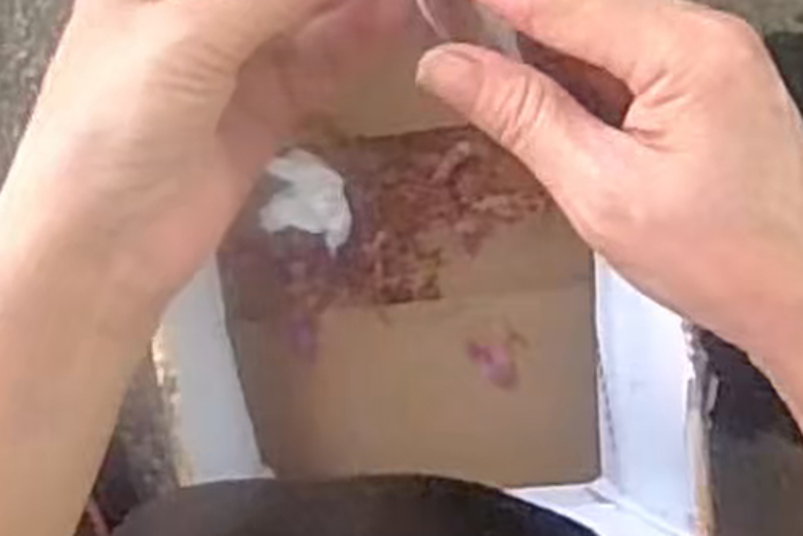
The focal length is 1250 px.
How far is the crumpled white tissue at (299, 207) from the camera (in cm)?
77.4
